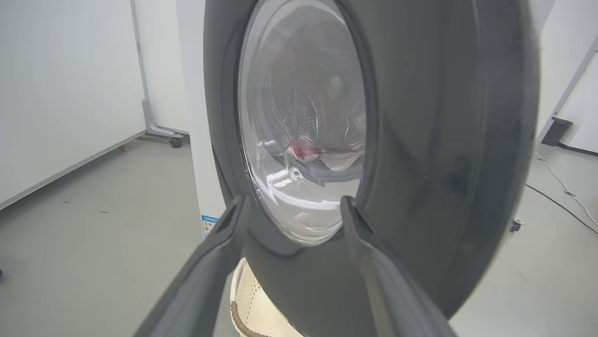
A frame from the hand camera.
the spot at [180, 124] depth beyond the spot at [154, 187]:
33.1 centimeters
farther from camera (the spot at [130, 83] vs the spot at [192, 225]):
the spot at [130, 83]
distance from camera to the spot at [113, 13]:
84.9 centimeters
